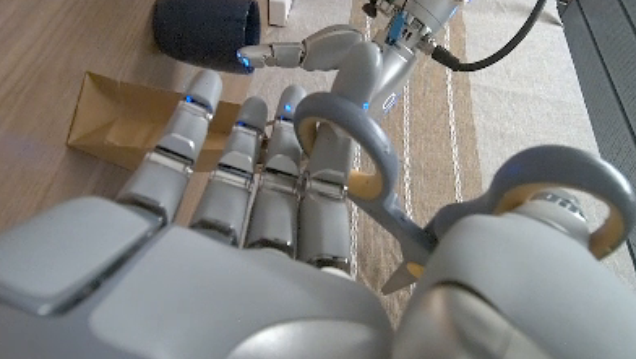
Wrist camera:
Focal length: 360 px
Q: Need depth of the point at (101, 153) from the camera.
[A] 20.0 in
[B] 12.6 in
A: B
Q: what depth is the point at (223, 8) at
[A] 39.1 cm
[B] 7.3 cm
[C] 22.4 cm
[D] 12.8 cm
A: A
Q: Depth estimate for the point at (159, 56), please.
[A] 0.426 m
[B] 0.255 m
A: A
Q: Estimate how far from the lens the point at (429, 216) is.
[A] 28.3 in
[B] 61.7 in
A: A
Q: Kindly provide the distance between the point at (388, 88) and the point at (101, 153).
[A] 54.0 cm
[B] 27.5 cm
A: B
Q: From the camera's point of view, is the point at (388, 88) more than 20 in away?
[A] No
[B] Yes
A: A
